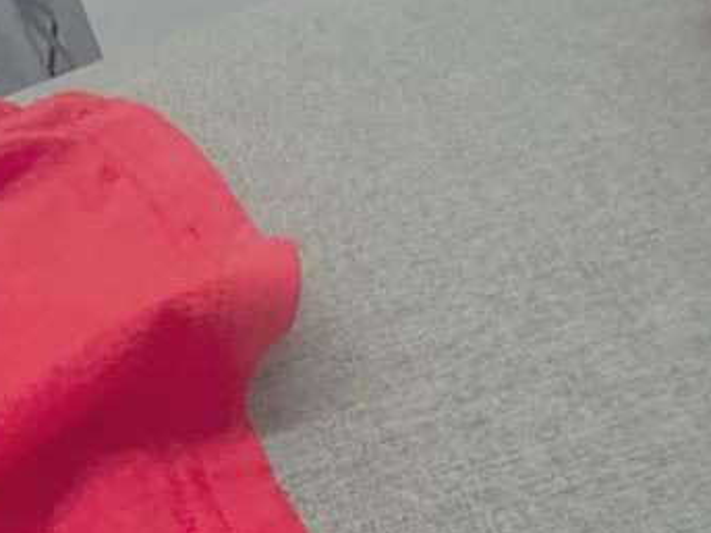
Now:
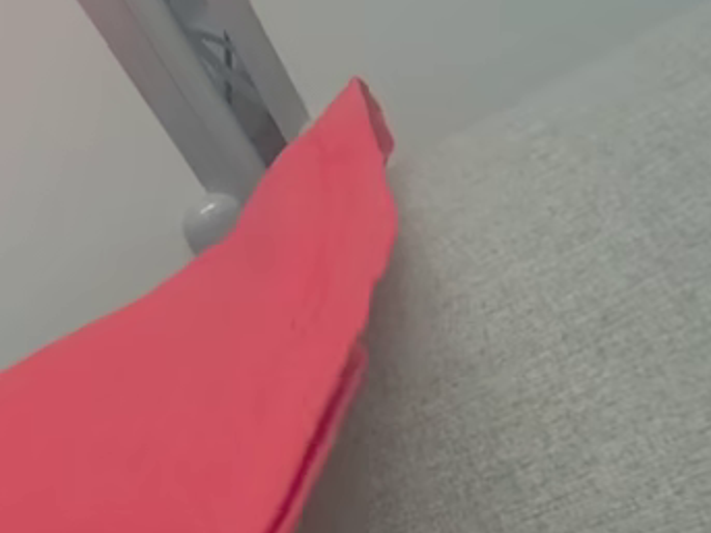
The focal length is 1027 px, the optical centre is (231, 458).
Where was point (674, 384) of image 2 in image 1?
[275, 136]
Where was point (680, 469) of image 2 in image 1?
[262, 177]
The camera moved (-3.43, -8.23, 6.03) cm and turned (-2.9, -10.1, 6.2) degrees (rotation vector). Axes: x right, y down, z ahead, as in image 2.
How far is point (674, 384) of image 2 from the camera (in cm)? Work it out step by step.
In image 1: (275, 136)
Lens distortion: small
Corrected for the turn = (275, 136) rotated by (2.9, 10.1, -6.2) degrees = (422, 58)
Disparity in y = 58 - 384 = -326 px
Pixels from centre = 58 - 458 = -400 px
Depth = (focal length · move down - pixels from centre · move ahead) / disparity = (1027 · (-8.23) - (-400) · 6.03) / (-326) = (-8452.21 - (-2412)) / (-326) = -6040.21 / (-326) = 18.5 cm
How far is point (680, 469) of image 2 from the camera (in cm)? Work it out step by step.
In image 1: (262, 177)
Lens distortion: small
Corrected for the turn = (262, 177) rotated by (2.9, 10.1, -6.2) degrees = (413, 103)
Disparity in y = 103 - 469 = -366 px
Pixels from centre = 103 - 458 = -355 px
Depth = (focal length · move down - pixels from centre · move ahead) / disparity = (1027 · (-8.23) - (-355) · 6.03) / (-366) = (-8452.21 - (-2140.65)) / (-366) = -6311.56 / (-366) = 17.2 cm
